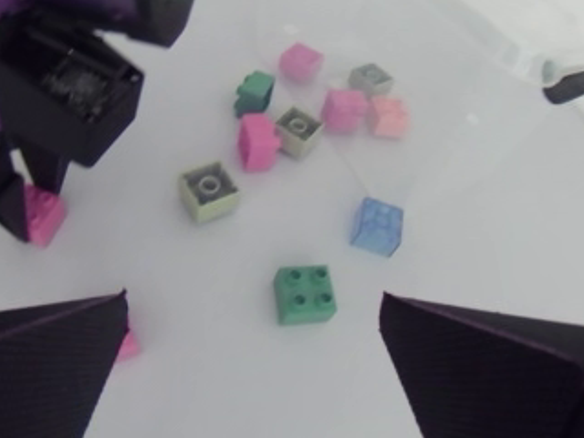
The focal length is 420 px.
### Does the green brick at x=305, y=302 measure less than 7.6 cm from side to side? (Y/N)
Y

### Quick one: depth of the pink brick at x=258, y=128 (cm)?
Close to 29.8 cm.

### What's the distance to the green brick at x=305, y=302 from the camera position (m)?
Depth: 0.233 m.

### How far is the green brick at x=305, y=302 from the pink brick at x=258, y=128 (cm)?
My estimate is 13.1 cm.

